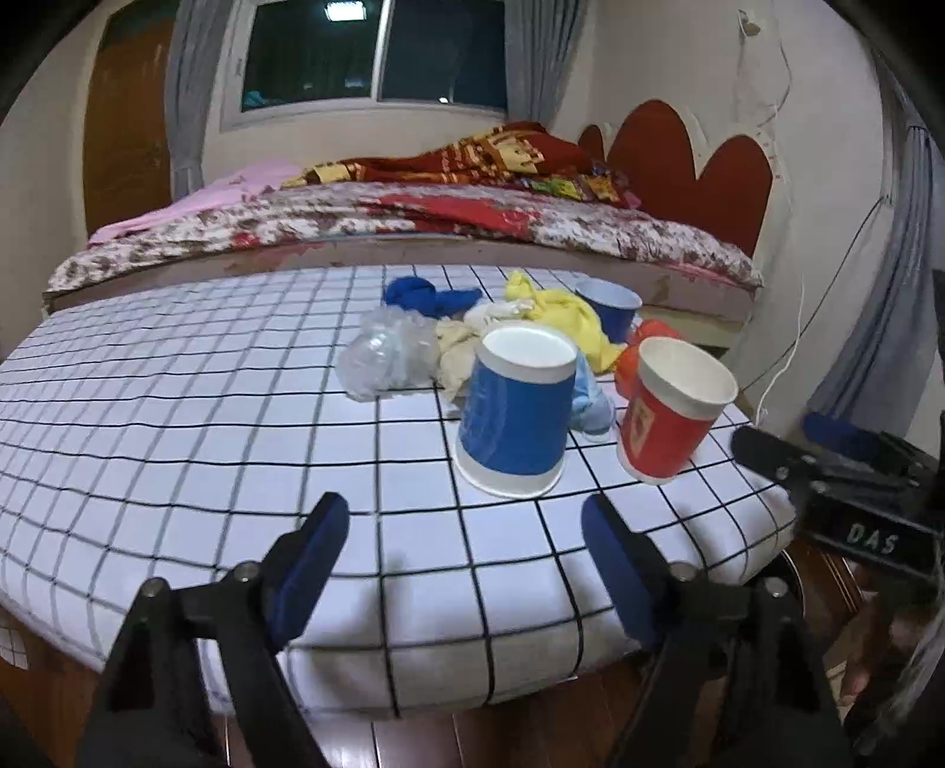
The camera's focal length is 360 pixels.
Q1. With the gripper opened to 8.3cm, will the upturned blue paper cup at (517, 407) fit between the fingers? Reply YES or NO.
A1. YES

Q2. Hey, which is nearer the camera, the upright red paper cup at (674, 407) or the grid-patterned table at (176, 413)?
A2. upright red paper cup

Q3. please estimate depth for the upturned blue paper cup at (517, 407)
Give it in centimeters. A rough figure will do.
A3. 18

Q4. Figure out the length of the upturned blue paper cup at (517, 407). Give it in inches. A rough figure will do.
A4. 4

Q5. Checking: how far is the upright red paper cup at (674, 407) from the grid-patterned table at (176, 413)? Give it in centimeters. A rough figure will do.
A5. 35

